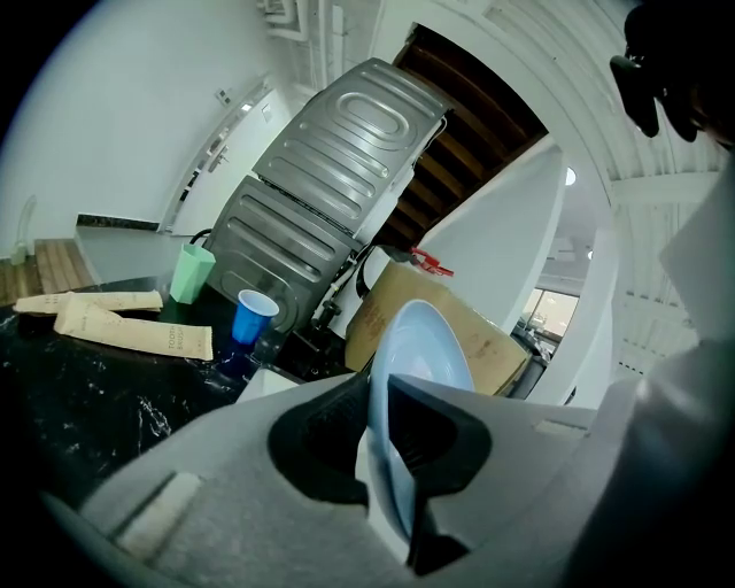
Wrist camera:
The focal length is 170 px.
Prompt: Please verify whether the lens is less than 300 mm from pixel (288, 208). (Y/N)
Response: N

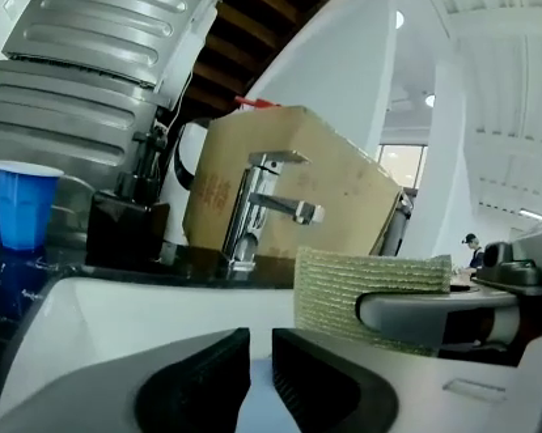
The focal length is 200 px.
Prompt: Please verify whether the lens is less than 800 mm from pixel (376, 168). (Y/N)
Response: Y

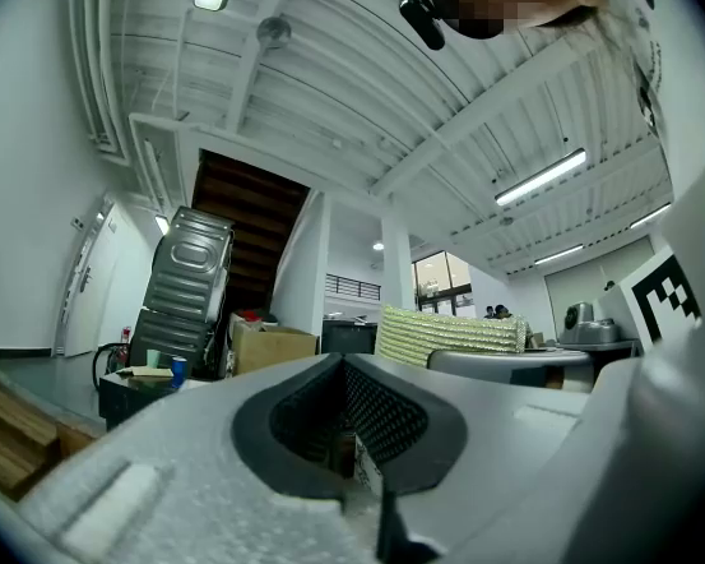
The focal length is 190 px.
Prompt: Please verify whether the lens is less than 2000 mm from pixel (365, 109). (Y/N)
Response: Y

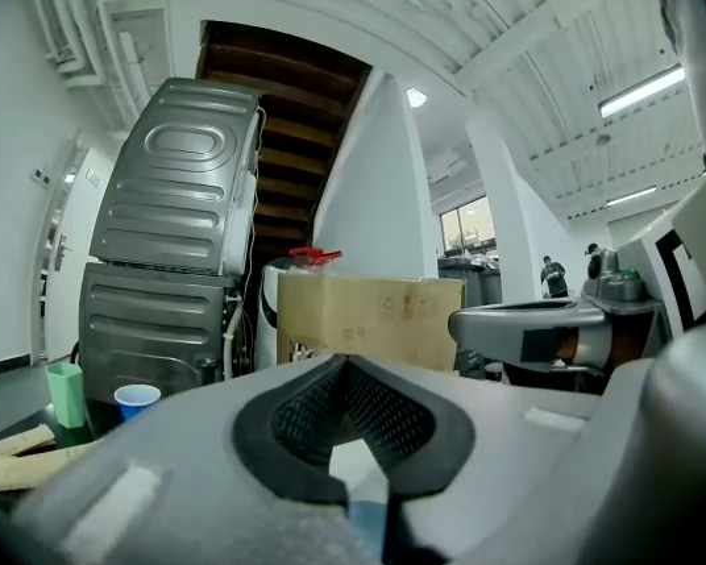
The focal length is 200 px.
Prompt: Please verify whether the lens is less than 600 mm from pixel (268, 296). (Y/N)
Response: N

